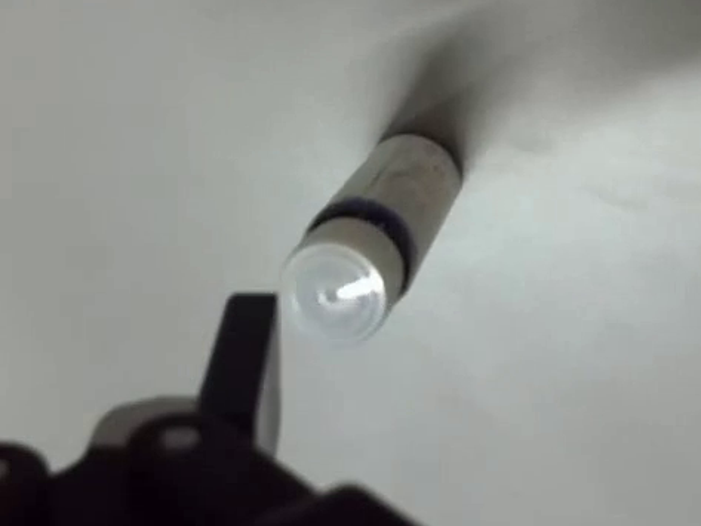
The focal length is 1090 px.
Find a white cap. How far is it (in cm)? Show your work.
Position in the image: (344, 274)
Edges: (310, 336), (373, 225)
Size in the image = √((373 − 310)² + (336 − 225)²) = 128 px
Real size ≈ 2.4 cm
Depth = focal length × real size / size in the image = 1090 × 2.4 / 128 = 20.4 cm
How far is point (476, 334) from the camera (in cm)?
28.3
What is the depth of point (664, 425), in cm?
27.9
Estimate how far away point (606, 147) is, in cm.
25.9
